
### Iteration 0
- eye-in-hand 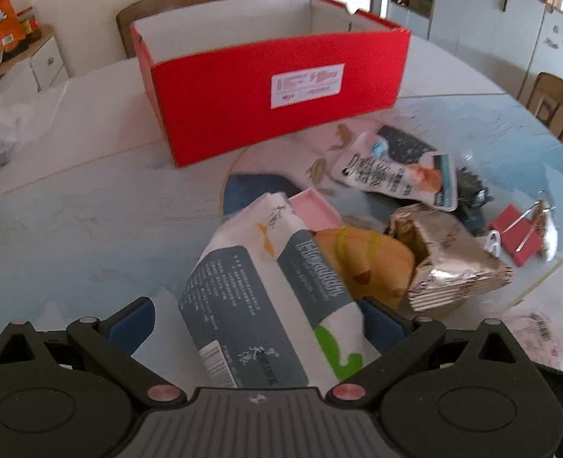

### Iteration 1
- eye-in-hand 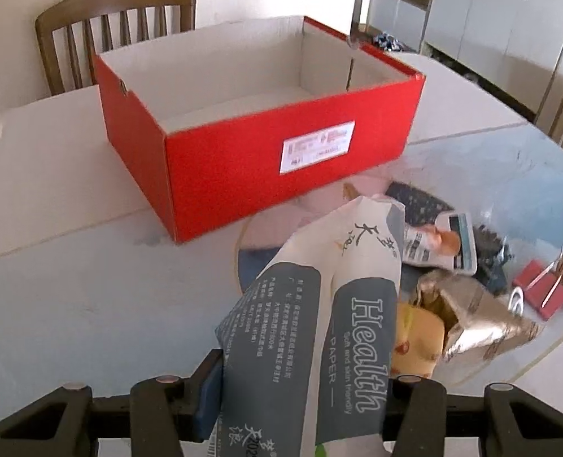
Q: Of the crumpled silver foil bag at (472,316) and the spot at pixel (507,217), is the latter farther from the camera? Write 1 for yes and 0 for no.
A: 1
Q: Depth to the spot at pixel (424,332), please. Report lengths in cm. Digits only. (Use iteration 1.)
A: 25.4
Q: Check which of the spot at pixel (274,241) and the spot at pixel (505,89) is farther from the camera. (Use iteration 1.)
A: spot at pixel (505,89)
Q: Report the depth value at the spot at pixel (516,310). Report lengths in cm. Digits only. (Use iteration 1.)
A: 32.4
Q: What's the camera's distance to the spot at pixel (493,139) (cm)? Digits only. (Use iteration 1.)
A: 54.2
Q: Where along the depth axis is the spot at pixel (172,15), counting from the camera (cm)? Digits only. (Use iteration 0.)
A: 33.2
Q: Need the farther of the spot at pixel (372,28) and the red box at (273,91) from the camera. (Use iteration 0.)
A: spot at pixel (372,28)
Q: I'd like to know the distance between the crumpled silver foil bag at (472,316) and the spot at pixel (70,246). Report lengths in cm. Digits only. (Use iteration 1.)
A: 33.2
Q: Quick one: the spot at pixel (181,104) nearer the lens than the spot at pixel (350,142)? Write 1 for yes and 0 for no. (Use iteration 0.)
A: 1
